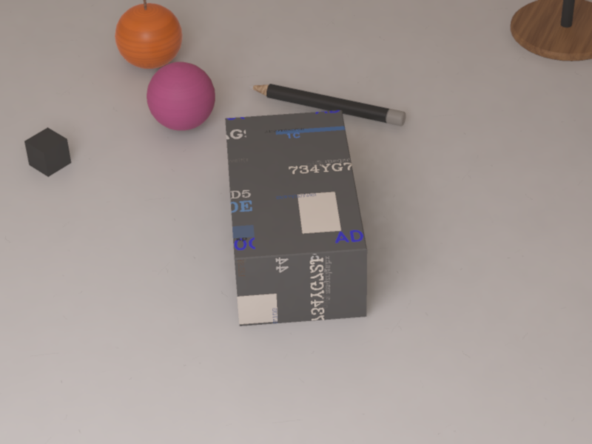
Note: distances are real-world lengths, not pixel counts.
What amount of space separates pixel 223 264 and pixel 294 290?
0.090 meters

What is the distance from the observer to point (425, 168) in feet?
3.591

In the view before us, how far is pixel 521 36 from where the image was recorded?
48.28 inches

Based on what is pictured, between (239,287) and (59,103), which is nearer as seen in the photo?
(239,287)

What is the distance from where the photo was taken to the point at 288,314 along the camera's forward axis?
3.137ft

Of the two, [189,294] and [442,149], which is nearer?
[189,294]

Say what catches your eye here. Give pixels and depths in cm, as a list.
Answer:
- marker (331, 103): 115.0 cm
- block (47, 152): 108.6 cm

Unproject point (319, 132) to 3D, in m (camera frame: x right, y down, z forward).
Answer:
(0.018, -0.068, 1.026)

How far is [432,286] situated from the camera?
3.239 ft

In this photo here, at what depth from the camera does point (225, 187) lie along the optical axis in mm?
1082

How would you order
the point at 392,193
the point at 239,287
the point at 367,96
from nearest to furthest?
the point at 239,287, the point at 392,193, the point at 367,96

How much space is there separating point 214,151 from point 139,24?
0.480ft

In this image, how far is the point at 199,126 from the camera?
114.8 cm

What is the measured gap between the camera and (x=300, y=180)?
98.2cm

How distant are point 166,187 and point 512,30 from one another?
371 mm

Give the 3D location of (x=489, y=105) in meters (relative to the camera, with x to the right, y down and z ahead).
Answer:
(0.167, -0.101, 1.159)

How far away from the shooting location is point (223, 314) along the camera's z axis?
0.971 metres

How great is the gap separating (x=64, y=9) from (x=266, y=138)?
1.214 ft
